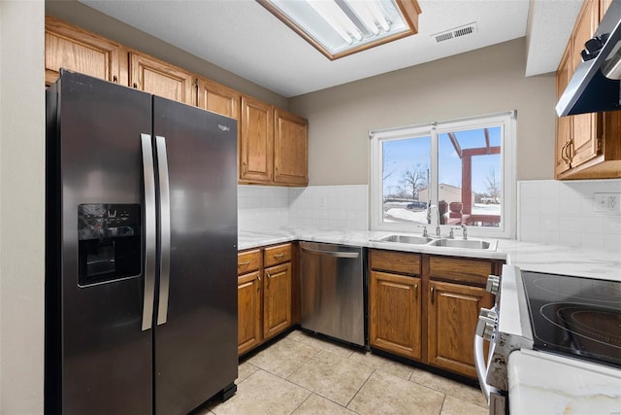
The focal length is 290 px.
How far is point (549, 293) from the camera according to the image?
100 cm

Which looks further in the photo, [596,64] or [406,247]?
[406,247]

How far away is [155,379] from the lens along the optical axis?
1453mm

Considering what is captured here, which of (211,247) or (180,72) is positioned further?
(180,72)

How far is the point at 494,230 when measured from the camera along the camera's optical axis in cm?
239

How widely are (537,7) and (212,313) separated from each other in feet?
7.57

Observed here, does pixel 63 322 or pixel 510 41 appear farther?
pixel 510 41

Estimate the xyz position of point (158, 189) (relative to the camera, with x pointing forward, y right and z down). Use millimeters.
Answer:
(1411, -729, -89)

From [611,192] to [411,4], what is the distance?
5.73 ft

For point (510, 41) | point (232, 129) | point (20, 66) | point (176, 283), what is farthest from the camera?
point (510, 41)

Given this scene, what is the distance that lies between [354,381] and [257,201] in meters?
1.89

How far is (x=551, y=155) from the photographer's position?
2158 millimetres

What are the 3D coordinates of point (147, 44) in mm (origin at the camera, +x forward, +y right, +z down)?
(2168, -1206, -1202)

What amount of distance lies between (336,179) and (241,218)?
1.08 m

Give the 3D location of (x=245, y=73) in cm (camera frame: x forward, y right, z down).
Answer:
(282, -63, -129)

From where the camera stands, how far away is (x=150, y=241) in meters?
1.38

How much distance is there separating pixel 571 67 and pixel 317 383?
2365 millimetres

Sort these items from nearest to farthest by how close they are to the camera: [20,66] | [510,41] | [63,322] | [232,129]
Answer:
[20,66] → [63,322] → [232,129] → [510,41]

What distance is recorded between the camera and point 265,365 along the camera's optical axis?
2.15m

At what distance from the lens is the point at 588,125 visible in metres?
1.26

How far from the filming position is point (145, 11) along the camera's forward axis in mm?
1911

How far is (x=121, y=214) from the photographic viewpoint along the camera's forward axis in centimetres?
133

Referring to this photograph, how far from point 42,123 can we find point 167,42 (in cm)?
162
